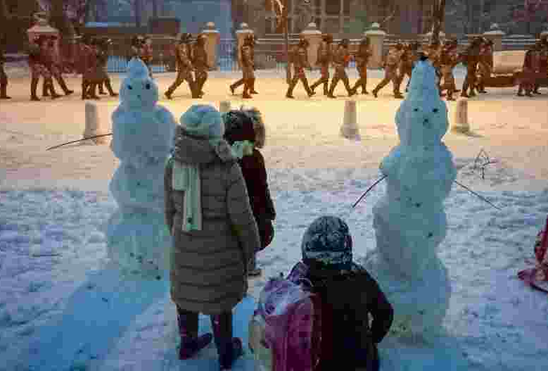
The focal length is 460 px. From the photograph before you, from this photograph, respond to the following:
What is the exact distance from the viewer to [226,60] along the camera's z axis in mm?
25540

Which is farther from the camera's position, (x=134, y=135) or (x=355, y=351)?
(x=134, y=135)

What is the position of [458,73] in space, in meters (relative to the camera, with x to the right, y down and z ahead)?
(9.32, -5.66, 22.76)

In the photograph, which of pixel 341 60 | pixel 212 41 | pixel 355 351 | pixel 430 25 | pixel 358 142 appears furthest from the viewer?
pixel 430 25

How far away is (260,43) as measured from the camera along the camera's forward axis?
2572 centimetres

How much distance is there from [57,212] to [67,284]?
177cm

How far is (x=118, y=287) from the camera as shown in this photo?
3.99 metres

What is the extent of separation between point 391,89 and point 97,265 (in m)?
15.0

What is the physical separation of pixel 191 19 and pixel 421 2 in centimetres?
3319

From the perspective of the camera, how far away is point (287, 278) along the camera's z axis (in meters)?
2.14

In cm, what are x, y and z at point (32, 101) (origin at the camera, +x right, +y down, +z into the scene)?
(-715, -248, 1340)

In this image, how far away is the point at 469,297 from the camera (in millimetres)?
3836

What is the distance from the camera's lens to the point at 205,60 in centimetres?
1421

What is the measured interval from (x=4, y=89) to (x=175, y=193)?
1376 centimetres

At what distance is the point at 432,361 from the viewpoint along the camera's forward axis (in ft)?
10.1

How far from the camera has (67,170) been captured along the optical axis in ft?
23.4

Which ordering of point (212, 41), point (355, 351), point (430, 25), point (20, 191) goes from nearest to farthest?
1. point (355, 351)
2. point (20, 191)
3. point (212, 41)
4. point (430, 25)

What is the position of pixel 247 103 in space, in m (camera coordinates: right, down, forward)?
(-0.80, -2.47, 13.58)

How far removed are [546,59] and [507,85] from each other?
2.05m

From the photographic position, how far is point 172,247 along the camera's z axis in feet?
9.55

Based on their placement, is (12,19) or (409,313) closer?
(409,313)

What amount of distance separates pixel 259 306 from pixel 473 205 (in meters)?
4.57

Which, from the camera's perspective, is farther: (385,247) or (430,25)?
(430,25)
